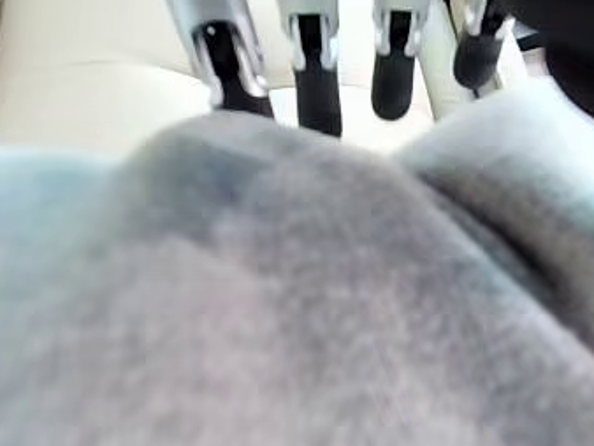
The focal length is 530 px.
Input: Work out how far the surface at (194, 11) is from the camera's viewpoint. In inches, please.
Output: 4.1 in
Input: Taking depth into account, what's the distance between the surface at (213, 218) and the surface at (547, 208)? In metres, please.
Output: 0.059 m
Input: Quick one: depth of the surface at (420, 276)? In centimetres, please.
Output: 8.8 cm
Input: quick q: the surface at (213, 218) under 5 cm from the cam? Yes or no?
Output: No
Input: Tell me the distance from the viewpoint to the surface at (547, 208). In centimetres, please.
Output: 8.5 cm
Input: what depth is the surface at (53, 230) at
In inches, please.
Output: 4.2 in
